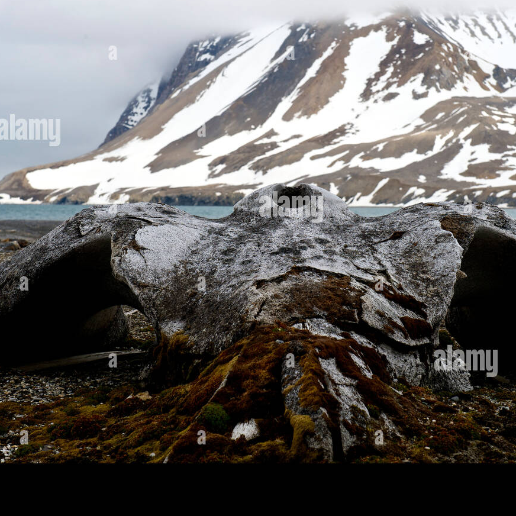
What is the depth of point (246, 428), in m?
5.125
